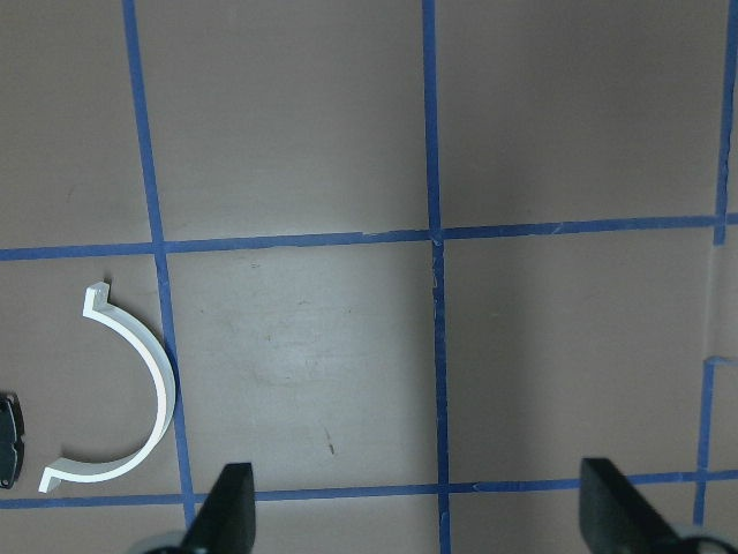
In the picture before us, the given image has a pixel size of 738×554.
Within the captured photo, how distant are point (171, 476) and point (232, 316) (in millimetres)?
167

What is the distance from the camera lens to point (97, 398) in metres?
0.489

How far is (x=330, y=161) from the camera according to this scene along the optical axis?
17.64 inches

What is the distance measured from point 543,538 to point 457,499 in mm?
93

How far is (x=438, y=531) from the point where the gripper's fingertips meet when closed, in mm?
398

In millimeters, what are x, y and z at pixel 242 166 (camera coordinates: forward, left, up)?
(450, 109, 94)

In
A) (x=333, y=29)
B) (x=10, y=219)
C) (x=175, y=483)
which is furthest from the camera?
(x=175, y=483)

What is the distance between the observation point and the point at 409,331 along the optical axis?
47.4 centimetres

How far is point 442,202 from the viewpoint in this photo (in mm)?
453

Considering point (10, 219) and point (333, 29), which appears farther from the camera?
point (10, 219)

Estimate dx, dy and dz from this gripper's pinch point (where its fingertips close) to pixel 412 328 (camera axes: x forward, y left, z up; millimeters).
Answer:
(313, -23, 14)

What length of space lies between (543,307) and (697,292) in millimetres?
134

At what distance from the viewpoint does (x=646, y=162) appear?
446 millimetres

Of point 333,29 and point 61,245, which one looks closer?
point 333,29

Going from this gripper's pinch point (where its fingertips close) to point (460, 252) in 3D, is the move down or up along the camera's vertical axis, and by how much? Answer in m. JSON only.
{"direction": "up", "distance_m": 0.081}

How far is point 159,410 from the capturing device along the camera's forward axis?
18.23 inches

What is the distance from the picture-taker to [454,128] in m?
0.442

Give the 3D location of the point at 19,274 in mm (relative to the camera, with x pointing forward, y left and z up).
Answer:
(469, 310, 4)

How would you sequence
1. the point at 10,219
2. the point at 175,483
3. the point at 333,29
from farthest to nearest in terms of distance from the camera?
the point at 175,483, the point at 10,219, the point at 333,29

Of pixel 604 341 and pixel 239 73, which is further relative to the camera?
pixel 604 341

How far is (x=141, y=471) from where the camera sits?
502 mm

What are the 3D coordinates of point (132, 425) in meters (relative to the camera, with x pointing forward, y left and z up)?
(0.493, 0.221, -0.135)

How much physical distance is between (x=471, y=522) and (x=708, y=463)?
0.227 m

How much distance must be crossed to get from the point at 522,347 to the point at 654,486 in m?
0.187

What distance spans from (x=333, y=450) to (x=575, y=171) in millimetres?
327

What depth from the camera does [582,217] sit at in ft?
1.492

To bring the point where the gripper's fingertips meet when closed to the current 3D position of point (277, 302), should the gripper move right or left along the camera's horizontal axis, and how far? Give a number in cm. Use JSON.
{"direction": "left", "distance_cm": 9.6}
